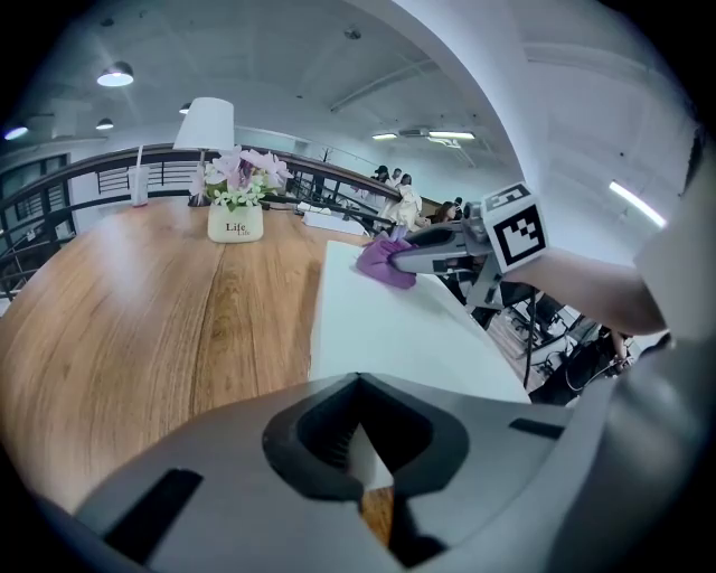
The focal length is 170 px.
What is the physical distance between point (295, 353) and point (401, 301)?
0.14m

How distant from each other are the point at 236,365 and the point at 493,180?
511.1 centimetres

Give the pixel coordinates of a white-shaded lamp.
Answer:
(209, 124)

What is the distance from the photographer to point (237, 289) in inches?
8.52

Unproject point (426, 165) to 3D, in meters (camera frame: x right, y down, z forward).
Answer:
(1.972, -3.539, 3.988)

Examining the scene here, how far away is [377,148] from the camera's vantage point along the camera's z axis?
443.7 centimetres

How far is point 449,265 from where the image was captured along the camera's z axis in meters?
0.20

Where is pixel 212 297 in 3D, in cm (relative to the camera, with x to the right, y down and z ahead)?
(-19.7, 1.1, 18.8)

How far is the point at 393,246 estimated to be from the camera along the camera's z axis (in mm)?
232

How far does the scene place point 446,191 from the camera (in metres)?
3.81

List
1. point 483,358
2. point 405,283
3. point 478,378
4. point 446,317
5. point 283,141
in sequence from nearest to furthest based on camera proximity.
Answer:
point 478,378, point 483,358, point 446,317, point 405,283, point 283,141

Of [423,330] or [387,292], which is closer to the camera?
[423,330]

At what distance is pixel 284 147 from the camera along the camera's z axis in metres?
3.97

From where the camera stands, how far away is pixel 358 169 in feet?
15.26

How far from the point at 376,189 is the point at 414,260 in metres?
1.04

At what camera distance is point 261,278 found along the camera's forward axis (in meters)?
0.25

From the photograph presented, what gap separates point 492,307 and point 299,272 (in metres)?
0.33

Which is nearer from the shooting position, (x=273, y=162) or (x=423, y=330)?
(x=423, y=330)
